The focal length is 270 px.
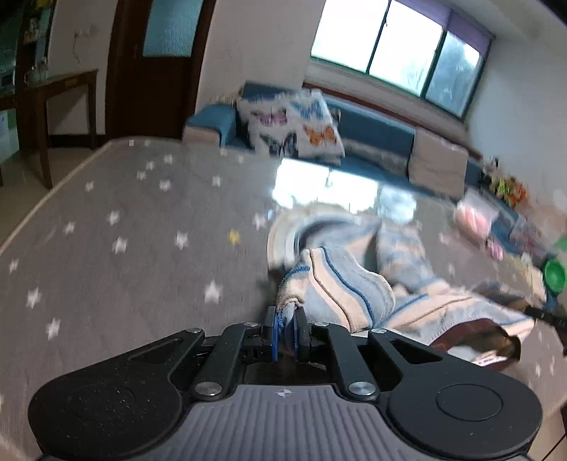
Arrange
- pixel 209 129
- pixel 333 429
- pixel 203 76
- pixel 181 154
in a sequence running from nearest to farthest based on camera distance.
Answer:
pixel 333 429 < pixel 181 154 < pixel 209 129 < pixel 203 76

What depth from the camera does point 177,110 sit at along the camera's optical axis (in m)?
1.950

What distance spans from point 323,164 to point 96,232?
4.828 feet

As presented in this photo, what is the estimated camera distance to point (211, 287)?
301 mm

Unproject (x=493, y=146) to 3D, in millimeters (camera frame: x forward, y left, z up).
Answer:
(2042, -2247, 1117)

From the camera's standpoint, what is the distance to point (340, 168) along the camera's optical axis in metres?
1.631

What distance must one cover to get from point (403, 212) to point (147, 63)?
2402 mm

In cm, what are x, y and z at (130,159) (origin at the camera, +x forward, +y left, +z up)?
(48.5, 34.3, 19.7)

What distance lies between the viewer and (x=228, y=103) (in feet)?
5.004

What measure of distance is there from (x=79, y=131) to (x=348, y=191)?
8.823ft

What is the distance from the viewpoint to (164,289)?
27.9 cm

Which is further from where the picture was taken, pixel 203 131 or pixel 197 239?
pixel 203 131

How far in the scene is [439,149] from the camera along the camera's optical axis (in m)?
1.765

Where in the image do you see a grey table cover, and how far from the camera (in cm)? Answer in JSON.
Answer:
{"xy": [117, 268], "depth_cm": 27.9}

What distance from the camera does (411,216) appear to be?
1.958ft

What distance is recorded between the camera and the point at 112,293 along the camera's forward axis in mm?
253

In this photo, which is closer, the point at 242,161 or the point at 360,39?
the point at 242,161

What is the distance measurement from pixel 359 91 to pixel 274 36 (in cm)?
106.8
